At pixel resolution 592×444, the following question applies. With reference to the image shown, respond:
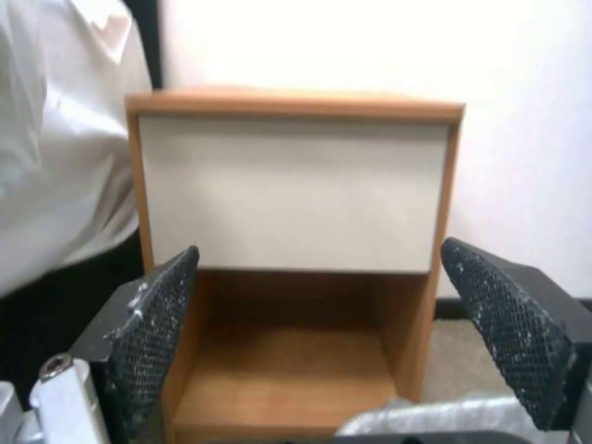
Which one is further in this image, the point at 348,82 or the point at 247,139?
the point at 348,82

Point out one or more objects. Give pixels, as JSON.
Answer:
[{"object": "bag", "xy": [419, 415]}]

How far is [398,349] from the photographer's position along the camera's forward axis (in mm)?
538

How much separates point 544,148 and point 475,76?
0.22m

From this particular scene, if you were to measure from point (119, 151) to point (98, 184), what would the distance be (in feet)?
0.17

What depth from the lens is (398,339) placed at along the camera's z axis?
1.768 feet

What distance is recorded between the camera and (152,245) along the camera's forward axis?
15.40 inches

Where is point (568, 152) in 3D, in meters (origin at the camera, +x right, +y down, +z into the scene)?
(0.635, -0.134, 0.694)

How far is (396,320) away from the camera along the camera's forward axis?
21.44 inches

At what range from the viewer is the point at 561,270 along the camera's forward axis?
0.78m

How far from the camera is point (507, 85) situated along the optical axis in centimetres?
65.2

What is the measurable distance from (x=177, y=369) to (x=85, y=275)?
0.614ft

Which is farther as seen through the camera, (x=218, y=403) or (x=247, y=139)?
(x=218, y=403)

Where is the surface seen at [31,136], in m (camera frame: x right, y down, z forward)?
(-0.191, -0.050, 0.213)

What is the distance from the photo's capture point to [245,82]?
64.3 cm

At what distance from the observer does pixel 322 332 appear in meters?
0.65

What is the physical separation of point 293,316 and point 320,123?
42.1 centimetres

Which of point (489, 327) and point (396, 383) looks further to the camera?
point (396, 383)
